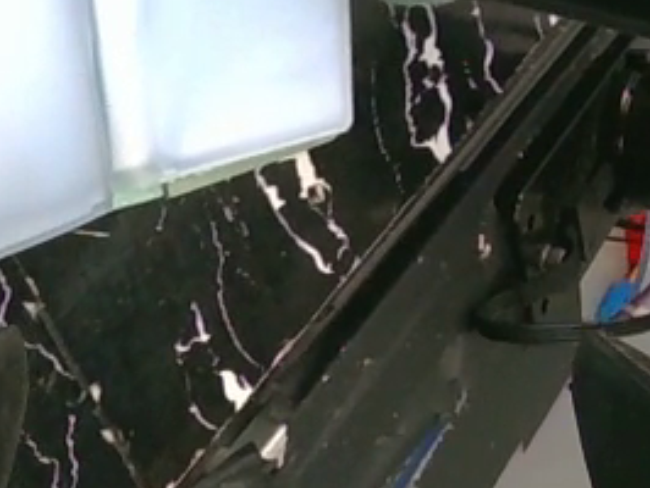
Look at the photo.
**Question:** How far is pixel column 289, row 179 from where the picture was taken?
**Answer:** 23.4 centimeters

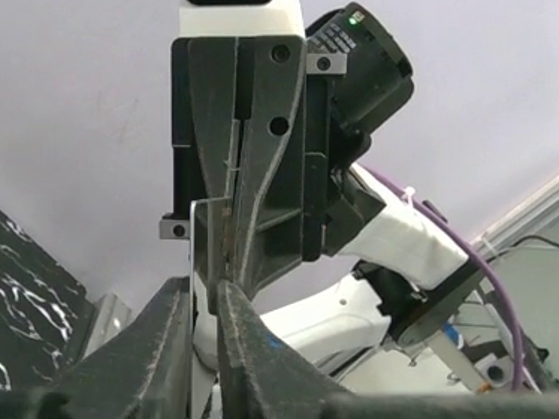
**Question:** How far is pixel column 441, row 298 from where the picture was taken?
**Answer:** 56.8 centimeters

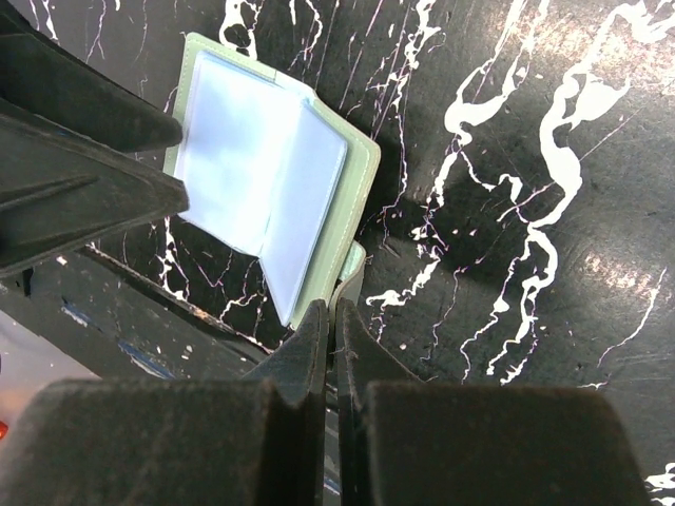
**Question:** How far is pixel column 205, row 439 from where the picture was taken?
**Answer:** 3.1 centimeters

